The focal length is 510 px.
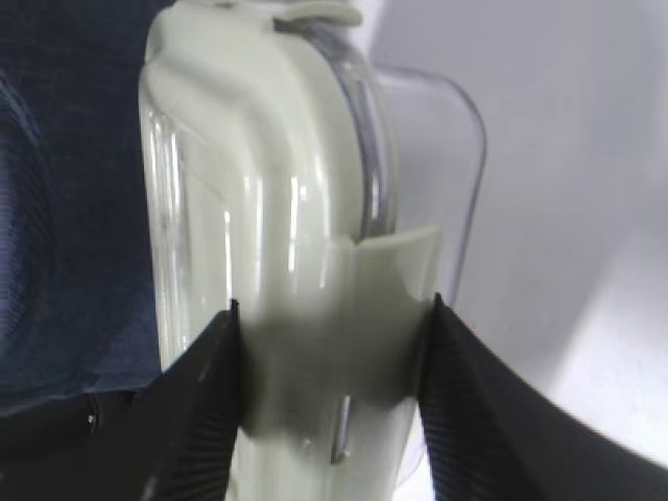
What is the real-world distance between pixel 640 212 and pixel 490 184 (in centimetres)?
4.5

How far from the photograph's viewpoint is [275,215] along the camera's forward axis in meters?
0.09

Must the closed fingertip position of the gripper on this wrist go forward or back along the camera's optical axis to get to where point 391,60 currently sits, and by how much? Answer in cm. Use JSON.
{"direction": "forward", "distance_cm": 7.3}

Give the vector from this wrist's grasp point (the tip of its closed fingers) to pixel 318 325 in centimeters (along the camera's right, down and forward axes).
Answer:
(-0.2, -0.8, -2.8)

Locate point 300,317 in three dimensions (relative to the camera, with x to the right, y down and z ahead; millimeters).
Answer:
(-7, 16, 94)

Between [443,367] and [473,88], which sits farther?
[473,88]

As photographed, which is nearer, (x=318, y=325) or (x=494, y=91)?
(x=318, y=325)

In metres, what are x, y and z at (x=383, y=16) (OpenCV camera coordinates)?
(0.018, -0.082, 0.197)

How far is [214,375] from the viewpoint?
3.43 inches

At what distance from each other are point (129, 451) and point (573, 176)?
126 millimetres

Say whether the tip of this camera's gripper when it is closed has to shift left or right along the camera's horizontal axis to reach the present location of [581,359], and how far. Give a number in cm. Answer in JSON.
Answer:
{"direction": "right", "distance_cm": 7.0}

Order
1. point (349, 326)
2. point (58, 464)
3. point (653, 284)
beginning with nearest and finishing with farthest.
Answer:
point (58, 464) < point (349, 326) < point (653, 284)

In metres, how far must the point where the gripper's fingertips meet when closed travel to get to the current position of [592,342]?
0.07

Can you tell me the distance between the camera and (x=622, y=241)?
0.436 ft

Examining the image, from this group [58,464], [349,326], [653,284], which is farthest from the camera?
[653,284]

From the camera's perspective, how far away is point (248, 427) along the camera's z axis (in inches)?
4.38

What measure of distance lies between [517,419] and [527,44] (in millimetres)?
116

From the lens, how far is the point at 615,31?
130 millimetres

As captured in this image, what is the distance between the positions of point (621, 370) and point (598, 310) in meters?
0.02

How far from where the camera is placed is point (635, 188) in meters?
0.13

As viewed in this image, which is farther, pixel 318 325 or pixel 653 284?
pixel 653 284

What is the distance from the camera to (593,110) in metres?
0.14

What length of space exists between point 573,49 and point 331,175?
9.2 centimetres

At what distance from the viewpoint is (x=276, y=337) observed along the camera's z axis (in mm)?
98

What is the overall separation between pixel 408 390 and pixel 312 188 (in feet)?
0.16

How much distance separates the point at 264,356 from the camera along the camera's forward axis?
0.332ft

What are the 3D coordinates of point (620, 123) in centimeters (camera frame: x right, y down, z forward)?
(7.2, -2.7, 13.1)
